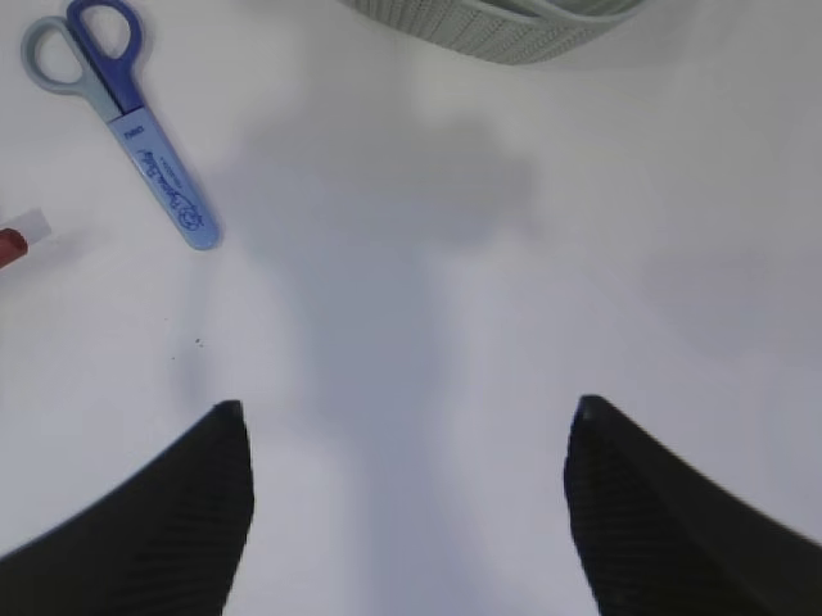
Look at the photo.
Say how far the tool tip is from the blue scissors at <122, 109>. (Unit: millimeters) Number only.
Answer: 234
